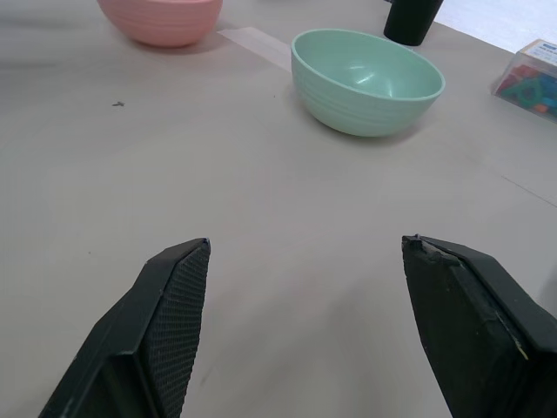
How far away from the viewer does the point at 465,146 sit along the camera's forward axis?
318 millimetres

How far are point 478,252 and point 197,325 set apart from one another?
0.071 m

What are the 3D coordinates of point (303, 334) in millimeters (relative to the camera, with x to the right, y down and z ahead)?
(14, 57, 155)

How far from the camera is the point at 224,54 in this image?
0.368 meters

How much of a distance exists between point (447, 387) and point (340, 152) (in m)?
0.219

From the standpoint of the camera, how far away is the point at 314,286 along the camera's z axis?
0.176 m

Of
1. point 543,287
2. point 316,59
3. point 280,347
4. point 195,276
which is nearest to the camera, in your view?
point 195,276

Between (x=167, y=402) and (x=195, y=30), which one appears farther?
(x=195, y=30)

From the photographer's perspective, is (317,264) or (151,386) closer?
(151,386)

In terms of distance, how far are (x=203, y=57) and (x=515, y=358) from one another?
0.367 meters

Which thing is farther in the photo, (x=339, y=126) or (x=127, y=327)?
(x=339, y=126)

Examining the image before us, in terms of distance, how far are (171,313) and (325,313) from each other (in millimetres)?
109

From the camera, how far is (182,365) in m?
0.074

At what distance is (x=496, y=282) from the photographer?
0.067 m

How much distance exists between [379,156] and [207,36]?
25.0 cm

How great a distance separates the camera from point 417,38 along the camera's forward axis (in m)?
0.483

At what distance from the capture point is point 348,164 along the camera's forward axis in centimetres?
26.6

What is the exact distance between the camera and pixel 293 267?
7.23 inches

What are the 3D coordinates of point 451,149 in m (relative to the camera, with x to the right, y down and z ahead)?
(0.163, -0.055, 0.310)

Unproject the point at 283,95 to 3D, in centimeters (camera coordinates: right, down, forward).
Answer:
(0.9, -10.9, 32.7)

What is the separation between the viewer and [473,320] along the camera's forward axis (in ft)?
0.212

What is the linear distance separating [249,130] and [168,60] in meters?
0.133

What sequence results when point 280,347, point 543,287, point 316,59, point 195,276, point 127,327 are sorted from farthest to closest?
point 316,59 → point 543,287 → point 280,347 → point 195,276 → point 127,327
